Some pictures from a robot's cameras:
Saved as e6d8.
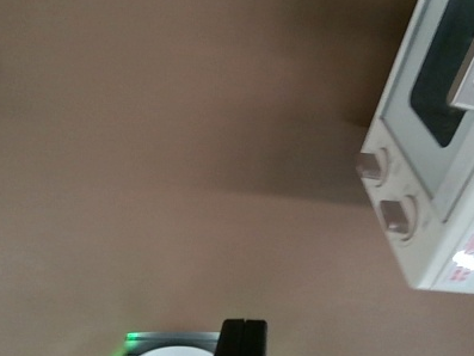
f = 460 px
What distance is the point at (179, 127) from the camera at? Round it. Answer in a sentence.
The distance between the lens and the point at (179, 127) is 19 inches.

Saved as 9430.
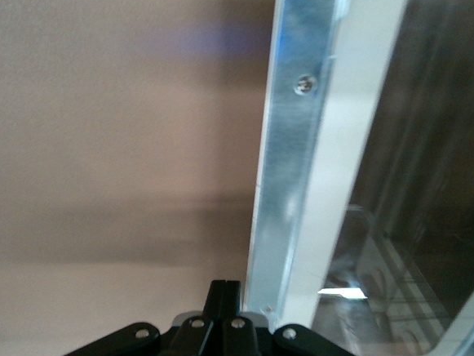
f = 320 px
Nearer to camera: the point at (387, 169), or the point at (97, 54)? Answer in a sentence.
Measured from the camera, the closer of the point at (387, 169) and the point at (97, 54) is the point at (97, 54).

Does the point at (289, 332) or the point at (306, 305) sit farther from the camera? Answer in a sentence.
When the point at (289, 332) and the point at (306, 305) are compared by camera distance, the farther is the point at (306, 305).

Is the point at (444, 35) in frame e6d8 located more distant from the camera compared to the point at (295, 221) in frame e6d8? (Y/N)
N.

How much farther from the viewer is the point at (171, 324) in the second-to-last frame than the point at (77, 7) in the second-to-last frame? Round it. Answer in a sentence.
Compared with the point at (77, 7) in the second-to-last frame, the point at (171, 324) in the second-to-last frame is farther from the lens by 10 inches.

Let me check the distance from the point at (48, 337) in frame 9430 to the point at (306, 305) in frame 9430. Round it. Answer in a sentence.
The distance separating the point at (48, 337) in frame 9430 and the point at (306, 305) in frame 9430 is roughly 8 inches.

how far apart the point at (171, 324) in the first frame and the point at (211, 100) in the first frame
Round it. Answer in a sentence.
The estimated distance from the point at (211, 100) in the first frame to the point at (171, 324) in the first frame is 14 inches.

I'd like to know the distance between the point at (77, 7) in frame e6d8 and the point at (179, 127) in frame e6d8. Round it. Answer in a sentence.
The vector from the point at (77, 7) in frame e6d8 to the point at (179, 127) in frame e6d8 has a length of 6 inches.

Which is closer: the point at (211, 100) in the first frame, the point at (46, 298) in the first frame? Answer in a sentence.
Of the point at (211, 100) in the first frame and the point at (46, 298) in the first frame, the camera is closer to the point at (211, 100) in the first frame.

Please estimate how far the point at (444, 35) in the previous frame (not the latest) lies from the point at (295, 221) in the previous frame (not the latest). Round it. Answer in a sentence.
The distance from the point at (444, 35) in the previous frame (not the latest) to the point at (295, 221) in the previous frame (not the latest) is 11 inches.

